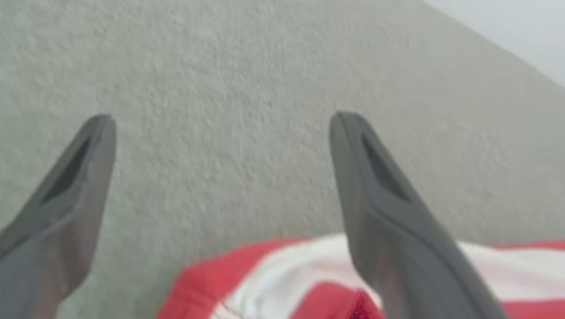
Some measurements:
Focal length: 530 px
i need the depth for pixel (x=550, y=30)
In cm, please. approximately 66.7 centimetres
Can you tell me which is farther away, pixel (x=528, y=92) or pixel (x=473, y=90)? pixel (x=528, y=92)
how far away is pixel (x=367, y=97) from pixel (x=473, y=90)
In cm, please. approximately 11.9 centimetres
What's the z-distance of pixel (x=367, y=97) from the camera, in cm? approximately 28.3 centimetres
Pixel (x=553, y=196) or pixel (x=525, y=264): which one is farther away from the camera? pixel (x=553, y=196)
